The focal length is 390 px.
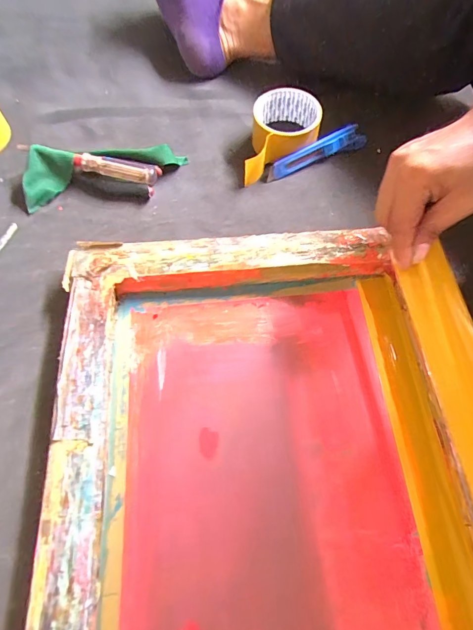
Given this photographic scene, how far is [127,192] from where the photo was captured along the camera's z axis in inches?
18.16

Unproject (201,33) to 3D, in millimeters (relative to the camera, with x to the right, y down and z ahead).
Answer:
(-50, -397, 546)

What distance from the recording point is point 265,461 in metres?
0.359

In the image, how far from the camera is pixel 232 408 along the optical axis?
378 mm

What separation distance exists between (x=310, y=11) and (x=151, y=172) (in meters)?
0.301

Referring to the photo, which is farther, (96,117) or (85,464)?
(96,117)

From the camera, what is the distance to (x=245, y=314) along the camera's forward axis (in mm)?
412

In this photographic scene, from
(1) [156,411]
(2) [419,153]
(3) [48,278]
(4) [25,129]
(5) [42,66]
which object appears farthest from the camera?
(5) [42,66]

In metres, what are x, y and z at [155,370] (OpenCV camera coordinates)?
(-0.081, 0.055, 0.388)

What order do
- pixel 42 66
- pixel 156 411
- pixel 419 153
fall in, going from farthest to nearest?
1. pixel 42 66
2. pixel 156 411
3. pixel 419 153

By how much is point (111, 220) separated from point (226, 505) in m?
0.329

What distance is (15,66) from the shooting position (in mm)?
580

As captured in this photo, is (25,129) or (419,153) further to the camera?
(25,129)

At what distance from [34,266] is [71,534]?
0.279 meters

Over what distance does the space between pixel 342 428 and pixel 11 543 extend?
1.016 ft

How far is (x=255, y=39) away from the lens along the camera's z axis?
541 millimetres

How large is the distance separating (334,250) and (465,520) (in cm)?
26.7

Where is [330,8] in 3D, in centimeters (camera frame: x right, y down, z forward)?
(12.0, -39.1, 49.5)

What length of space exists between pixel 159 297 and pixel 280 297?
5.16 inches

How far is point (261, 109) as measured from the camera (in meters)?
0.499

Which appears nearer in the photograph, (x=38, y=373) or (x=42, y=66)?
(x=38, y=373)

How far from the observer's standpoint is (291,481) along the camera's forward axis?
0.351m

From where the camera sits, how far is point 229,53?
1.829ft
